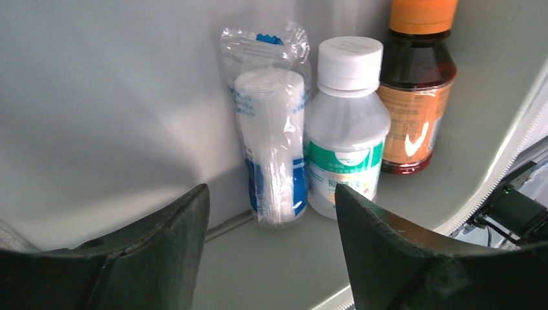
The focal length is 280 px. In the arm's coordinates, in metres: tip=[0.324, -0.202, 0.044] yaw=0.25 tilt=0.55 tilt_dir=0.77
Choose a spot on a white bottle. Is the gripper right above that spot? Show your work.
White bottle: pixel (347, 128)
Going straight down, the gripper lands at: (272, 189)
Gap right in the picture ≈ 0.035 m
Gap up in the picture ≈ 0.033 m
Picture right, in the arm's axes = (cos(yaw), sin(yaw)) = (cos(0.25), sin(0.25)) = (0.969, 0.247)
Picture up, in the arm's axes = (-sin(yaw), cos(yaw)) = (-0.247, 0.969)
Move = gap right * picture right + gap up * picture up = 0.035 * (0.969, 0.247) + 0.033 * (-0.247, 0.969) = (0.026, 0.041) m
Goal = tip + move = (0.324, -0.202) + (0.026, 0.041) = (0.350, -0.161) m
Length of the move = sqrt(0.026^2 + 0.041^2) = 0.049 m
Lined up (within 0.02 m)? 0.049 >= 0.02, so no
